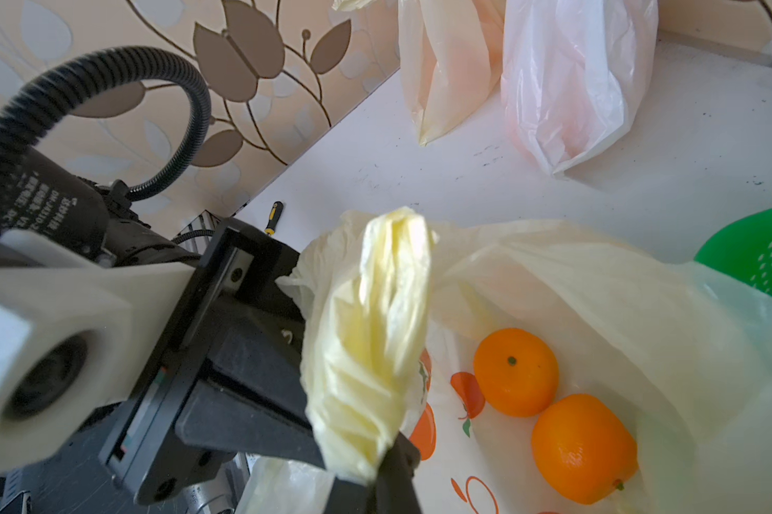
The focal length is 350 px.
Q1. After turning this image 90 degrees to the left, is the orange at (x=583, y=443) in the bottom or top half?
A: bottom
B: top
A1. B

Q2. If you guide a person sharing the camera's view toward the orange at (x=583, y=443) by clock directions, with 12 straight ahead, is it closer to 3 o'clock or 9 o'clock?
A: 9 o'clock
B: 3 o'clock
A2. B

